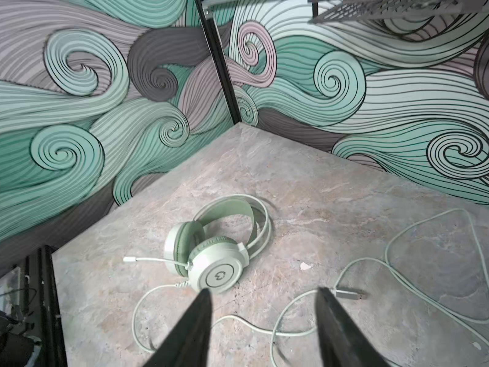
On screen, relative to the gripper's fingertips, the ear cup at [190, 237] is higher.
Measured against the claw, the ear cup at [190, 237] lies left.
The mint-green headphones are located 277mm from the end effector's fingertips.
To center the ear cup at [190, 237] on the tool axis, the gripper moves 136mm left and 185mm down.
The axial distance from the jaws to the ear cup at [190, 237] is 250mm.
